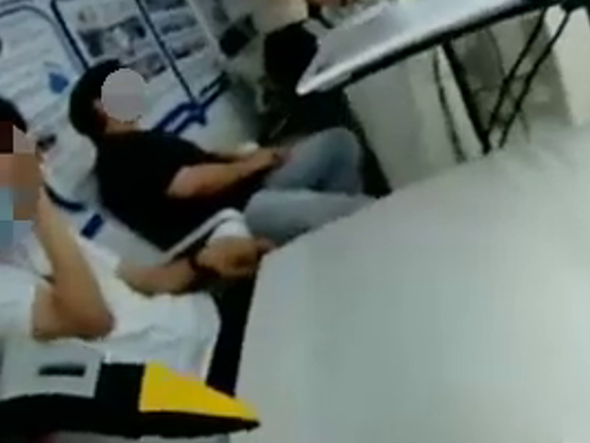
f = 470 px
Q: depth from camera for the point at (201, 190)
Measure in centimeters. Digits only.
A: 129.6
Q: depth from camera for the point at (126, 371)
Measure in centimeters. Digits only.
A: 17.8
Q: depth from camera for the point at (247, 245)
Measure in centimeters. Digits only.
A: 92.7
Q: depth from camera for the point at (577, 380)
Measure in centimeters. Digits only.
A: 18.2
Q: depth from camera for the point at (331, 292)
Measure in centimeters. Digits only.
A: 36.5
